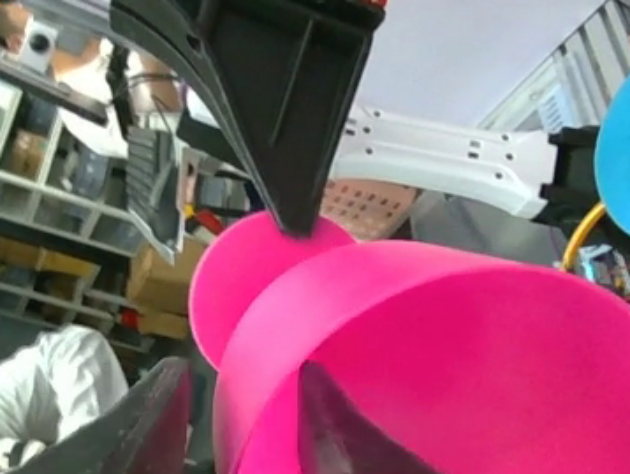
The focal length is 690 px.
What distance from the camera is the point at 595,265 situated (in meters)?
0.711

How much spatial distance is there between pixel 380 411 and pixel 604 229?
1.594 feet

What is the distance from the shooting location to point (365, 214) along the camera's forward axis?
3.388ft

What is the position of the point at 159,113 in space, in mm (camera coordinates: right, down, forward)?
(-226, -178, 993)

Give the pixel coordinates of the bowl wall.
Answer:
[490, 376]

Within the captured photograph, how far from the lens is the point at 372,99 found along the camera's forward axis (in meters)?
0.932

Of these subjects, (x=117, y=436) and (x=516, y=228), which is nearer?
(x=117, y=436)

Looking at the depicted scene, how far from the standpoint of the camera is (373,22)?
0.867ft

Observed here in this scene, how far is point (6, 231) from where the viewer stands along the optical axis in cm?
416.8

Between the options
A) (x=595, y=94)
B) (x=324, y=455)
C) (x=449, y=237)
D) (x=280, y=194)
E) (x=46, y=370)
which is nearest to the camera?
(x=324, y=455)

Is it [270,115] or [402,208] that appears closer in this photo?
[270,115]

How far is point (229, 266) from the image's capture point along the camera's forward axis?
26.2 cm

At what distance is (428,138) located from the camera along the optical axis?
59.0cm

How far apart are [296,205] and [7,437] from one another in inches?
35.36

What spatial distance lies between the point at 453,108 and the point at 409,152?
0.394 metres

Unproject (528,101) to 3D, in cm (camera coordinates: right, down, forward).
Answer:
(26.7, -16.9, 89.0)

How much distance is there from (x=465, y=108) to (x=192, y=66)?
734 mm

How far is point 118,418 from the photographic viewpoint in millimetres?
103
